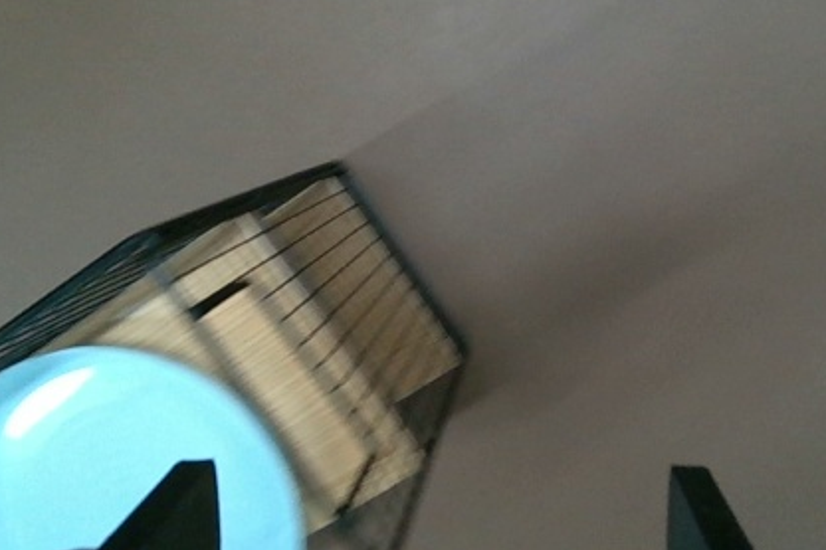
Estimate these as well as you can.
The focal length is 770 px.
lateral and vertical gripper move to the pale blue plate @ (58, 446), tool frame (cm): 19.9 left, 7.7 down
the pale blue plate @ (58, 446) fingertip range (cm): 28.7
